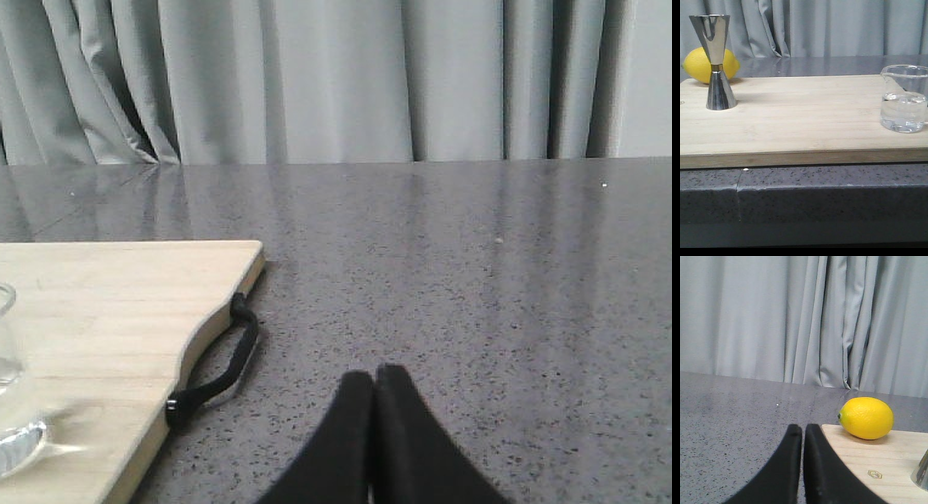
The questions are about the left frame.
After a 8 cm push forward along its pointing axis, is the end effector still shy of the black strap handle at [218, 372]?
yep
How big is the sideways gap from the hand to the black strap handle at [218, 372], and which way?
left by 8.2 cm
